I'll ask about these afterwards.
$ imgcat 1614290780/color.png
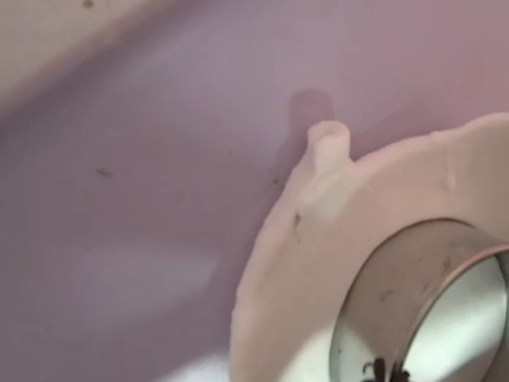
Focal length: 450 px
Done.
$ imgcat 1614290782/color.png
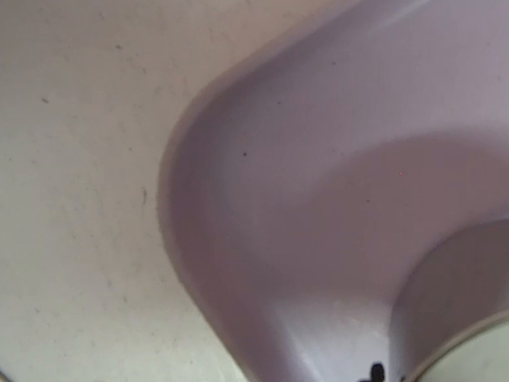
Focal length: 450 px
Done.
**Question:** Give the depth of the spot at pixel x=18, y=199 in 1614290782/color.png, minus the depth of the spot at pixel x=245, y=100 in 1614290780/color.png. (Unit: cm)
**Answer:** 3.5 centimetres.

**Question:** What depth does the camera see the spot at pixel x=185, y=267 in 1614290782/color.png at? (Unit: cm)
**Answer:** About 13.0 centimetres.

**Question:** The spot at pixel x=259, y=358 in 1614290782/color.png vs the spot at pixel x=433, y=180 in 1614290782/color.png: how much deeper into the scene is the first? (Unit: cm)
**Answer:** About 3.0 centimetres.

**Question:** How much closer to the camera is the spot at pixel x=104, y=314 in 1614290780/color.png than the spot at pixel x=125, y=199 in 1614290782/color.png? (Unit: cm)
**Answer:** 2.2 centimetres.

